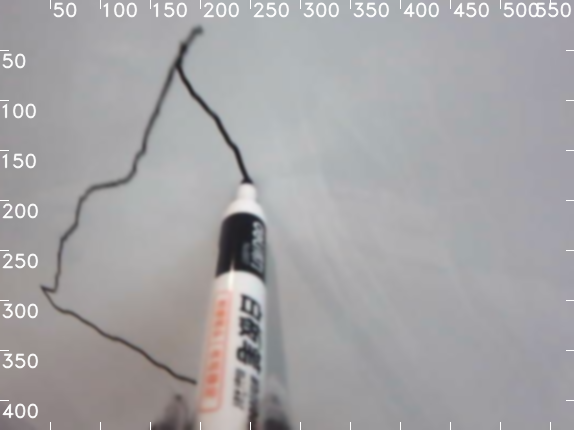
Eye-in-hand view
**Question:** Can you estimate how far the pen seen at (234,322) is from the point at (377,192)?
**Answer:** 7.1 centimetres

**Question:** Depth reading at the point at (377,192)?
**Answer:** 15.9 centimetres

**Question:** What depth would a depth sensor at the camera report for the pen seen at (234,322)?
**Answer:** 11.0 centimetres

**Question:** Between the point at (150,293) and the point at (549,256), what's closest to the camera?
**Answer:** The point at (549,256)

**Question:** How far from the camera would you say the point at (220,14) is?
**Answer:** 17.0 centimetres

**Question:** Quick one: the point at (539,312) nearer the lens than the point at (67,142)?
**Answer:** Yes

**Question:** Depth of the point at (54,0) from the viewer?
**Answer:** 21.0 centimetres

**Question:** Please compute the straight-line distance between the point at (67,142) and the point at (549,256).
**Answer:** 20.3 centimetres

